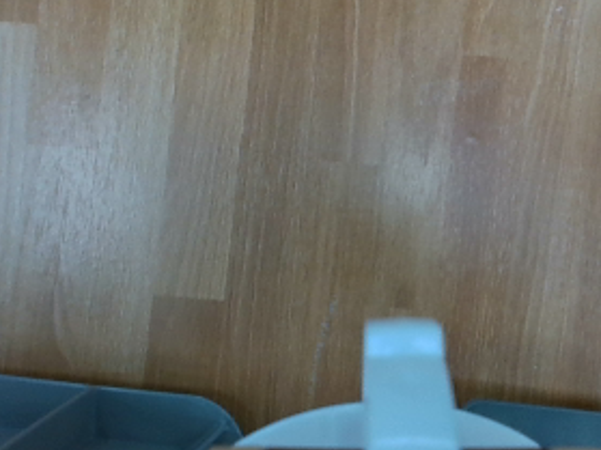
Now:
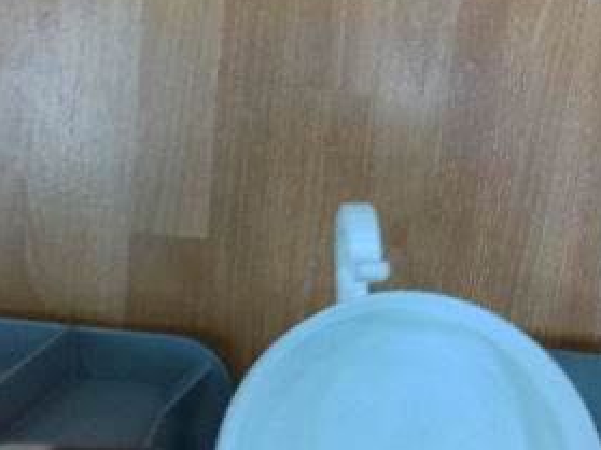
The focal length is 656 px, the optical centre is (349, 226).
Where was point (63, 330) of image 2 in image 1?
[85, 390]
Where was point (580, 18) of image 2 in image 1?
[567, 97]
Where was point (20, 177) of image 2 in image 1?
[54, 244]
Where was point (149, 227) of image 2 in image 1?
[171, 289]
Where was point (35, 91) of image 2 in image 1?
[73, 165]
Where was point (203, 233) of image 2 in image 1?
[222, 296]
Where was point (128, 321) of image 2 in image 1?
[147, 382]
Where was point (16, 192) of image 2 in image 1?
[49, 257]
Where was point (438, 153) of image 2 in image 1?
[442, 219]
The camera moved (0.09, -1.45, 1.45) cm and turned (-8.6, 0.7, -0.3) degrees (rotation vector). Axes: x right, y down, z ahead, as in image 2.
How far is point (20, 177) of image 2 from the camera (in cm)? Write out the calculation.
Same point in image 1: (54, 244)
Lens distortion: small
With the camera's turn undone = (54, 244) rotated by (8.6, -0.7, 0.3) degrees = (42, 143)
Disparity in y = 143 - 177 = -34 px
Pixels from centre = 143 - 226 = -83 px
Depth = (focal length * move down - pixels from centre * move ahead) / disparity = (656 * (-1.45) - (-83) * 1.45) / (-34) = (-951.2 - (-120.35)) / (-34) = -830.85 / (-34) = 24.4 cm
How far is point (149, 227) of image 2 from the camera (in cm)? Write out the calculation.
Same point in image 1: (171, 289)
Lens distortion: small
With the camera's turn undone = (171, 289) rotated by (8.6, -0.7, 0.3) degrees = (163, 189)
Disparity in y = 189 - 227 = -38 px
Pixels from centre = 189 - 226 = -37 px
Depth = (focal length * move down - pixels from centre * move ahead) / disparity = (656 * (-1.45) - (-37) * 1.45) / (-38) = (-951.2 - (-53.65)) / (-38) = -897.55 / (-38) = 23.6 cm
